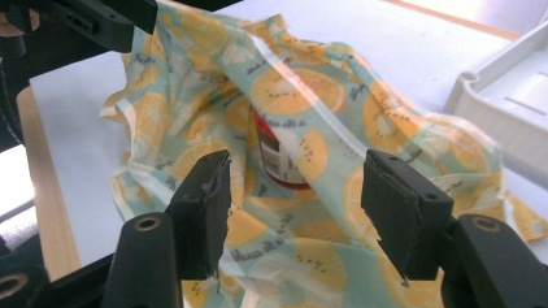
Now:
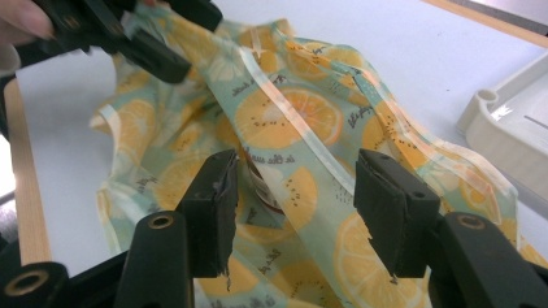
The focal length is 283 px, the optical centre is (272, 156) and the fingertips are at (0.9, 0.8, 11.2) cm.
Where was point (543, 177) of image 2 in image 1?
[524, 143]
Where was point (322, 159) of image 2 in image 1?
[330, 123]
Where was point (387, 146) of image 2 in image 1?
[383, 118]
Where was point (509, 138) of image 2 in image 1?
[492, 110]
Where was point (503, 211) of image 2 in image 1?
[491, 166]
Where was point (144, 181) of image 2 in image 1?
[161, 165]
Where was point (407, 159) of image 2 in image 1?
[401, 130]
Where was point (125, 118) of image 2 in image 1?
[139, 109]
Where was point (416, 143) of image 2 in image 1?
[408, 116]
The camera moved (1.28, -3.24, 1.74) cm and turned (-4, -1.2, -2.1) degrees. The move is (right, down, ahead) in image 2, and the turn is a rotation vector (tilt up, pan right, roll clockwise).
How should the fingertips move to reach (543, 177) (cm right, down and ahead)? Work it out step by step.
Same point in image 1: (524, 143)
Lens distortion: small
Without the rotation = (524, 143) rotated by (4, 1.2, 2.1) degrees = (537, 132)
Disparity in y = 132 - 177 = -45 px
Pixels from centre = 132 - 156 = -24 px
Depth = (focal length × move down - pixels from centre × move ahead) / disparity = (283 × (-3.24) - (-24) × 1.74) / (-45) = (-916.92 - (-41.76)) / (-45) = -875.16 / (-45) = 19.4 cm
Right of the camera = (x - centre x) × depth / focal length = (543 - 272) × 19.4 / 283 = 18.6 cm
Down from the camera = (y - centre y) × depth / focal length = (177 - 156) × 19.4 / 283 = 1.4 cm
From the fingertips = (right, down, depth) - fingertips = (18.6, 1.4, 19.4) - (0.9, 0.8, 11.2) = (17.7, 0.6, 8.2) cm
Between the fingers? no
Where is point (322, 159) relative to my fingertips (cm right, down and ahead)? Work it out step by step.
Same point in image 1: (330, 123)
Lens distortion: small
Without the rotation = (330, 123) rotated by (4, 1.2, 2.1) degrees = (338, 105)
Disparity in y = 105 - 159 = -54 px
Pixels from centre = 105 - 156 = -51 px
Depth = (focal length × move down - pixels from centre × move ahead) / disparity = (283 × (-3.24) - (-51) × 1.74) / (-54) = (-916.92 - (-88.74)) / (-54) = -828.18 / (-54) = 15.3 cm
Right of the camera = (x - centre x) × depth / focal length = (322 - 272) × 15.3 / 283 = 2.7 cm
Down from the camera = (y - centre y) × depth / focal length = (159 - 156) × 15.3 / 283 = 0.2 cm
From the fingertips = (right, down, depth) - fingertips = (2.7, 0.2, 15.3) - (0.9, 0.8, 11.2) = (1.8, -0.6, 4.1) cm
Between the fingers? no
